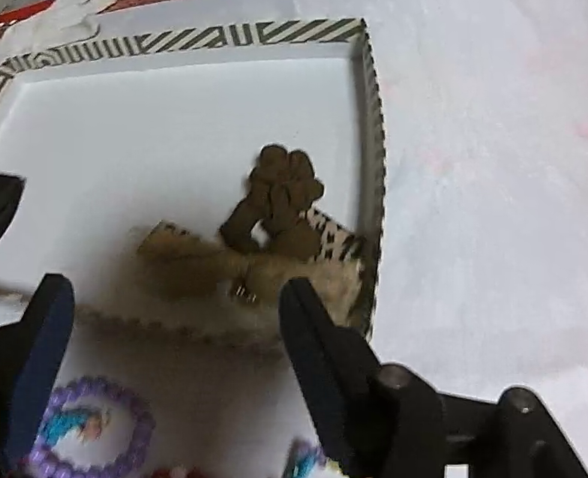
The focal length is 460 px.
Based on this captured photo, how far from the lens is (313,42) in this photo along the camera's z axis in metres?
0.320

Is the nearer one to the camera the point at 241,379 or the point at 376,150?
the point at 241,379

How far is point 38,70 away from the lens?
1.168 ft

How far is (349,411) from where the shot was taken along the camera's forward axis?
82 mm

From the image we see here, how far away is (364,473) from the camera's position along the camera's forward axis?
7.6 cm

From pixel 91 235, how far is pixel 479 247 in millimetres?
241

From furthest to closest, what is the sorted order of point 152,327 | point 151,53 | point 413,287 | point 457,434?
point 151,53, point 413,287, point 152,327, point 457,434

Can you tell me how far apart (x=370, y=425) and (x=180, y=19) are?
41.2 centimetres

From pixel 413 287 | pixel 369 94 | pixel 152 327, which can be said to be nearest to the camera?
pixel 152 327

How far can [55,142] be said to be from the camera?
0.327 meters

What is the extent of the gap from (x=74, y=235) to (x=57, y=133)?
0.355ft

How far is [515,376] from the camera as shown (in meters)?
0.215

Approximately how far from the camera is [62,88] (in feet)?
1.173

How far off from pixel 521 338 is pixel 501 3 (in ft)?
0.968

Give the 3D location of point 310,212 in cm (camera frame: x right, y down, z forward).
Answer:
(1.0, -1.5, 26.2)

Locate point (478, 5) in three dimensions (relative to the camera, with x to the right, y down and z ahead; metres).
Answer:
(0.179, -0.195, 0.354)

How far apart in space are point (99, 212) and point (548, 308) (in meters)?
0.287

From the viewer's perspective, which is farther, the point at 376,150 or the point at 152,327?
the point at 376,150

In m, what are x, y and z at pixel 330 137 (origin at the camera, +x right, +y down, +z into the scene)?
(0.025, -0.065, 0.296)

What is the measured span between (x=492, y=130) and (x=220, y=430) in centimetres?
24.8

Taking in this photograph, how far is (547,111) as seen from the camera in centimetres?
29.1

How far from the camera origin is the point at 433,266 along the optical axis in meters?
0.251

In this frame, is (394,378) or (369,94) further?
(369,94)
